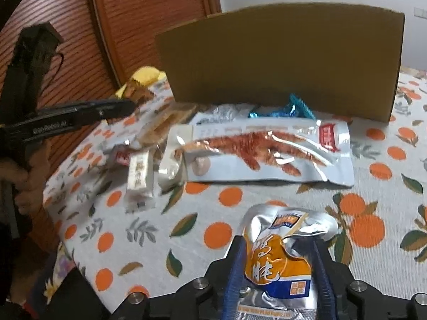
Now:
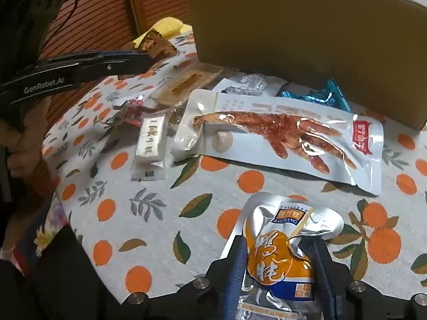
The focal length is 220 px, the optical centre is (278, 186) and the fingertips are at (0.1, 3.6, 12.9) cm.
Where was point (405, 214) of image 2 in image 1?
[383, 198]
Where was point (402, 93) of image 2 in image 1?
[360, 91]
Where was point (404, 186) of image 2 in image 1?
[378, 173]
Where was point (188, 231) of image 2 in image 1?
[178, 248]
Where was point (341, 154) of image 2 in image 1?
[310, 156]
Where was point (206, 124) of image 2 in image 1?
[185, 153]
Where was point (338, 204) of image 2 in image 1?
[314, 201]
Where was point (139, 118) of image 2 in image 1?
[127, 158]
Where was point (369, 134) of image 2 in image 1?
[335, 134]
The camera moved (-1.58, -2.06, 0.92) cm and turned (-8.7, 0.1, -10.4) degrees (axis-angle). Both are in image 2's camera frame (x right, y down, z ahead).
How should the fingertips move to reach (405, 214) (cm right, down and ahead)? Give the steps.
In image 1: (383, 198)
Lens distortion: noticeable, but triangulation still works here
With the camera's turn undone = (383, 198) rotated by (8.7, -0.1, 10.4) degrees = (381, 183)
Disparity in y = 183 − 214 = -31 px
Pixels from centre = 183 − 186 = -3 px
Depth = (focal length × move down − pixels from centre × move ahead) / disparity = (220 × (-2.06) − (-3) × 0.92) / (-31) = (-453.2 − (-2.76)) / (-31) = -450.44 / (-31) = 14.5 cm
Right of the camera ≈ 9.5 cm
Down from the camera ≈ 2.1 cm
From the fingertips = (right, down, depth) − fingertips = (9.5, 2.1, 14.5) − (0.1, 3.6, 12.9) = (9.4, -1.5, 1.6) cm
Between the fingers? no
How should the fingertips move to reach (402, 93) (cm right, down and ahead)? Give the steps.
In image 1: (360, 91)
Lens distortion: too large to triangulate
Estimated depth ≈ 17.3 cm
Right of the camera ≈ 11.8 cm
Down from the camera ≈ -8.9 cm
From the fingertips = (right, down, depth) − fingertips = (11.8, -8.9, 17.3) − (0.1, 3.6, 12.9) = (11.7, -12.5, 4.4) cm
Between the fingers? no
